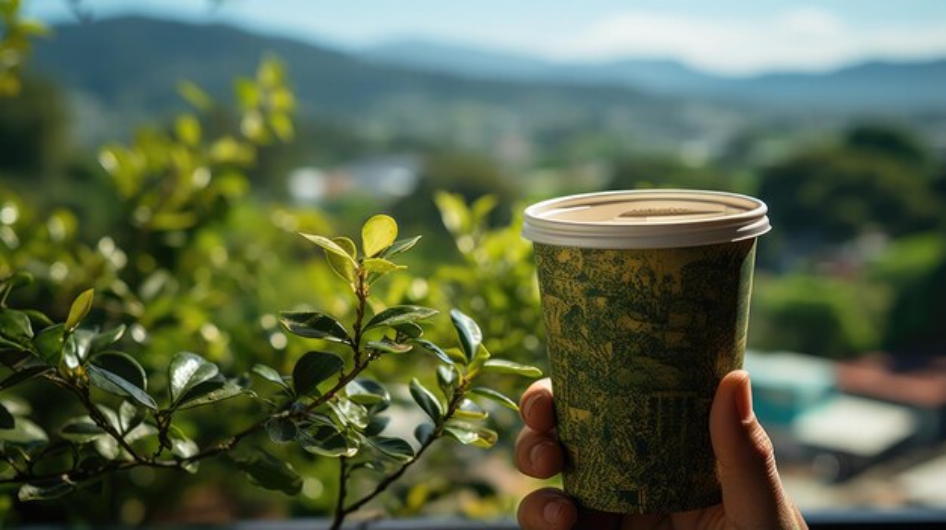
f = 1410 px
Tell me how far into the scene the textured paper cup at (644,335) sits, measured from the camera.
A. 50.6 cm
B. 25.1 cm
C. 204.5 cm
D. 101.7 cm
A. 50.6 cm
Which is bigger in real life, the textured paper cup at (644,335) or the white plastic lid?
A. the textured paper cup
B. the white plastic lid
A. the textured paper cup
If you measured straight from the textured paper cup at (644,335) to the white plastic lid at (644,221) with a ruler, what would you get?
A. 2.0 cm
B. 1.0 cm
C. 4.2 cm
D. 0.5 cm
C. 4.2 cm
